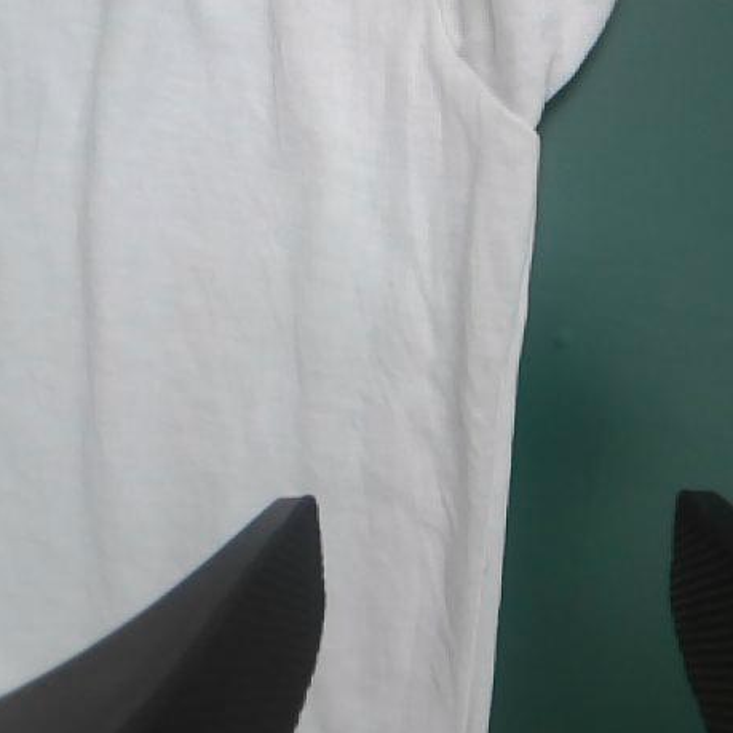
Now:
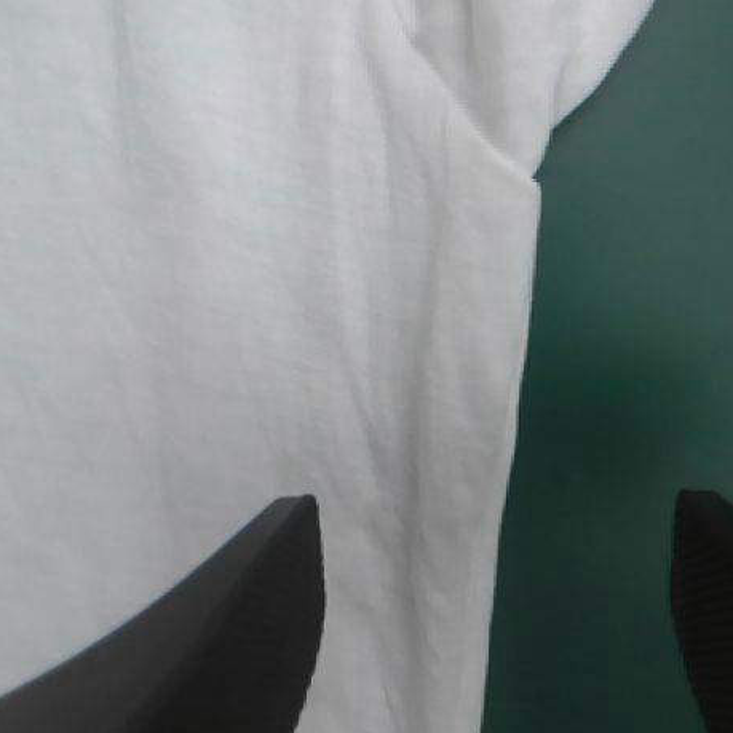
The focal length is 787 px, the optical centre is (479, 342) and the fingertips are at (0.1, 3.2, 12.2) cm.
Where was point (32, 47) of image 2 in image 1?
[219, 67]
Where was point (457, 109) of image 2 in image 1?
[487, 93]
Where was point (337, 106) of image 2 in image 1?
[410, 97]
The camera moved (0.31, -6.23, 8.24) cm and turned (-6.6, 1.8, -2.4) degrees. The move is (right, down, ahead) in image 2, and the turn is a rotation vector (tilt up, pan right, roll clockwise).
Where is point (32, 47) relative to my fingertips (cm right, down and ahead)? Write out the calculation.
Same point in image 1: (219, 67)
Lens distortion: small
Without the rotation = (219, 67) rotated by (6.6, -1.8, 2.4) degrees = (192, -55)
Disparity in x = 192 − 32 = 160 px
Pixels from centre = 192 − 479 = -287 px
Depth = (focal length × move right − pixels from centre × move ahead) ÷ disparity = (787 × 0.31 − (-287) × 8.24) ÷ 160 = (243.97 − (-2364.88)) ÷ 160 = 2608.85 ÷ 160 = 16.3 cm
Right of the camera = (x − centre x) × depth ÷ focal length = (32 − 479) × 16.3 ÷ 787 = -9.3 cm
Down from the camera = (y − centre y) × depth ÷ focal length = (47 − 342) × 16.3 ÷ 787 = -6.1 cm
Offset = (right, down, depth) − fingertips = (-9.3, -6.1, 16.3) − (0.1, 3.2, 12.2) = (-9.4, -9.3, 4.1) cm
Between the fingers? no
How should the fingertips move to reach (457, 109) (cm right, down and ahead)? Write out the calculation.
Same point in image 1: (487, 93)
Lens distortion: small
Without the rotation = (487, 93) rotated by (6.6, -1.8, 2.4) degrees = (475, -11)
Disparity in y = -11 − 109 = -120 px
Pixels from centre = -11 − 342 = -353 px
Depth = (focal length × move down − pixels from centre × move ahead) ÷ disparity = (787 × (-6.23) − (-353) × 8.24) ÷ (-120) = (-4903.01 − (-2908.72)) ÷ (-120) = -1994.29 ÷ (-120) = 16.6 cm
Right of the camera = (x − centre x) × depth ÷ focal length = (457 − 479) × 16.6 ÷ 787 = -0.5 cm
Down from the camera = (y − centre y) × depth ÷ focal length = (109 − 342) × 16.6 ÷ 787 = -4.9 cm
Offset = (right, down, depth) − fingertips = (-0.5, -4.9, 16.6) − (0.1, 3.2, 12.2) = (-0.6, -8.1, 4.4) cm
Between the fingers? no
